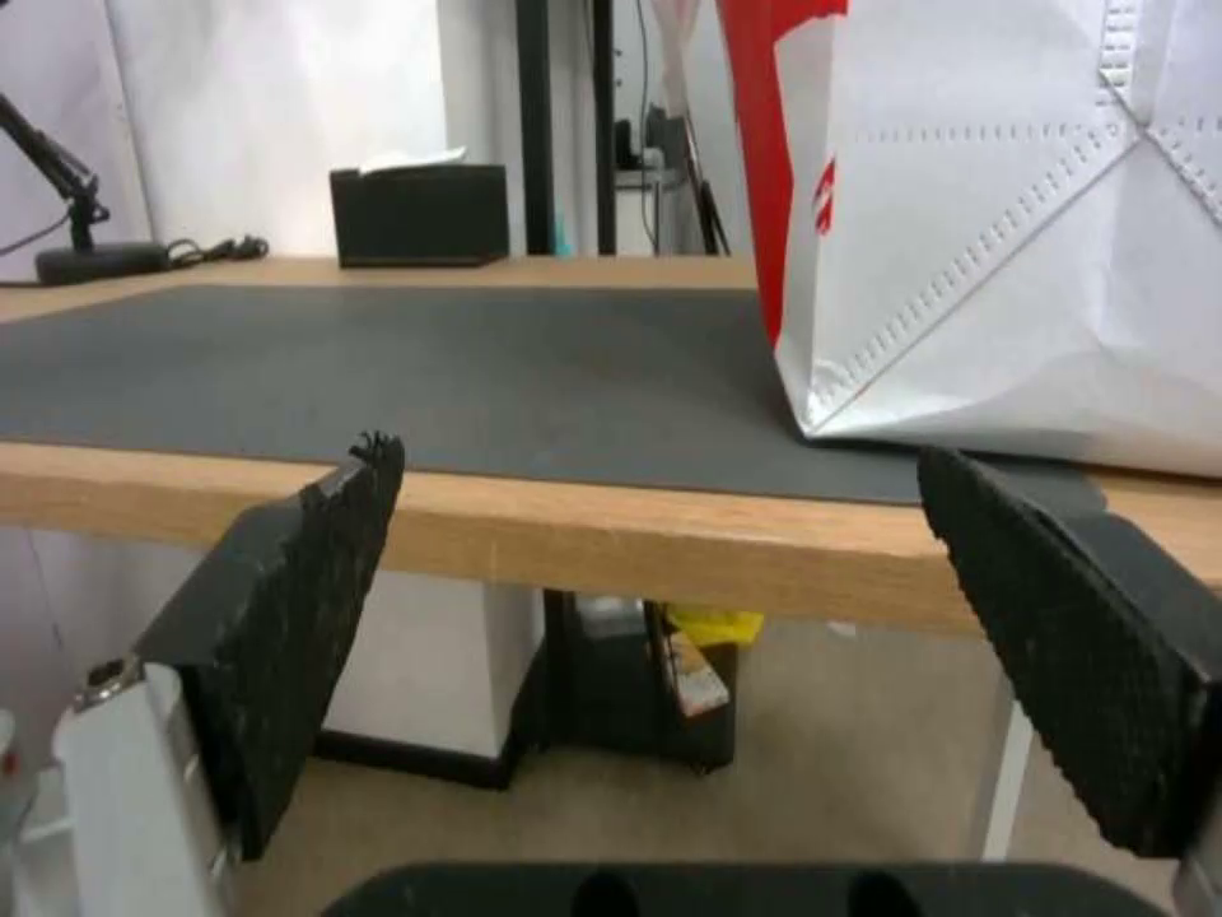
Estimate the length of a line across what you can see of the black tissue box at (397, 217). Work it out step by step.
Real size: about 22.3 cm
Edge pixels: (334, 221), (507, 212)
Size in pixels = sqrt((507 - 334)^2 + (221 - 212)^2) = 173 px
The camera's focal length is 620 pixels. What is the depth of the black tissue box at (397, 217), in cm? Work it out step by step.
Depth = focal length * real size / size in pixels = 620 * 22.3 / 173 = 79.9 cm
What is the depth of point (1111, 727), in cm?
7.8
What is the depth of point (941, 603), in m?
0.193
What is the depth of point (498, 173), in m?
0.815
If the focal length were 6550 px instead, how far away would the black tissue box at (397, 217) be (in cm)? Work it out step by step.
Depth = focal length * real size / size in pixels = 6550 * 22.3 / 173 = 844.3 cm
